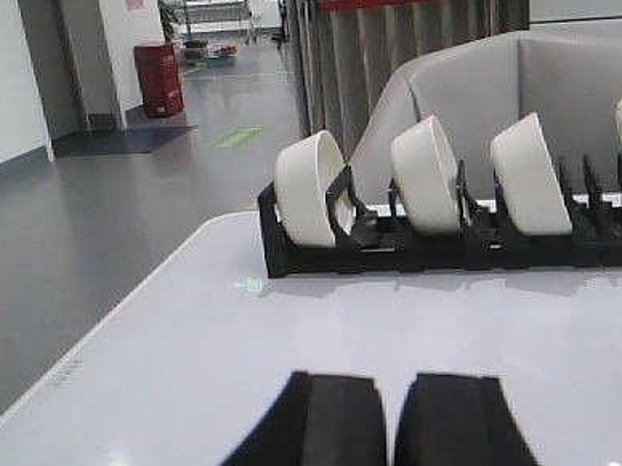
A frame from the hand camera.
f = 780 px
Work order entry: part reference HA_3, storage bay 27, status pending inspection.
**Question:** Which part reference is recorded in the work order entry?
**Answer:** HA_3

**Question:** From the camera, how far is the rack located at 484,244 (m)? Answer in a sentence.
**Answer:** I'd say 0.696 m.

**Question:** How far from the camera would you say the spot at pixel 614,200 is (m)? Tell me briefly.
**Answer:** 0.846 m or so.

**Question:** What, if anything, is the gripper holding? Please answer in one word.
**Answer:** Nothing

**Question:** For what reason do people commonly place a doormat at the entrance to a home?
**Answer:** A doormat allows people to wipe dirt and moisture from their shoes before entering.

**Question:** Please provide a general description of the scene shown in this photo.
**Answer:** A black rack holding several off-white, bowl-like pieces stands on a glossy white table, with the dark tips of a gripper visible at the bottom edge. Behind the table are a curved grey seat or partition and a pleated grey curtain-like surface. To the left, a grey floor extends past a red bin-like object towards the back of the room.

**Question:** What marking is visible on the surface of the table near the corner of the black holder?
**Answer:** A small green marking

